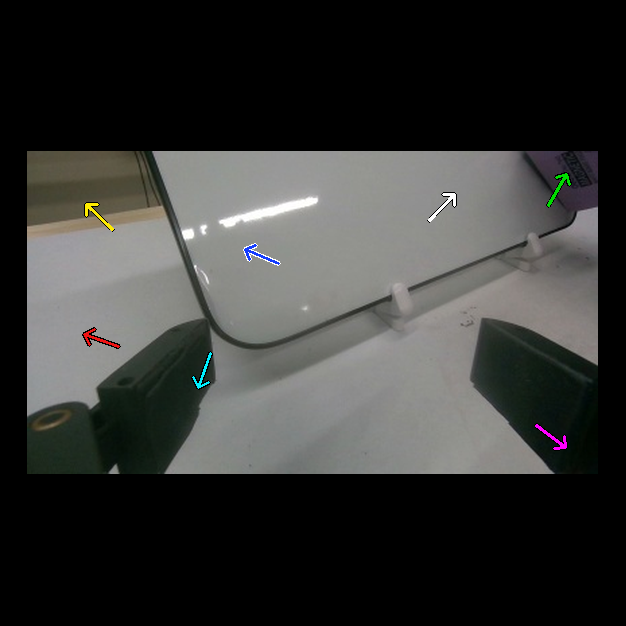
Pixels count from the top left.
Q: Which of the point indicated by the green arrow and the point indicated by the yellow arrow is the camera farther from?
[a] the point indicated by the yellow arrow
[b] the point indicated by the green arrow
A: a
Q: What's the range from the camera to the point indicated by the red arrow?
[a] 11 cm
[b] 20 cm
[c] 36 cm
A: b
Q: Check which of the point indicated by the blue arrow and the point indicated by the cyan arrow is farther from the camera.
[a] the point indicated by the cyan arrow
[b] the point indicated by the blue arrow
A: b
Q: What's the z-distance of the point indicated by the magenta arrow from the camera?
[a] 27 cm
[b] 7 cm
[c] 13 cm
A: b
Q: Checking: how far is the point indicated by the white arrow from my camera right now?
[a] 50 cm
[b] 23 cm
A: b
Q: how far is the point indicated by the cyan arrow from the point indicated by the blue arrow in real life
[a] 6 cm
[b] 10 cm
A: b
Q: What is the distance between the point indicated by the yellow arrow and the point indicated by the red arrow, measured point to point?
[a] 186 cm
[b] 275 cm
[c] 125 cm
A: c
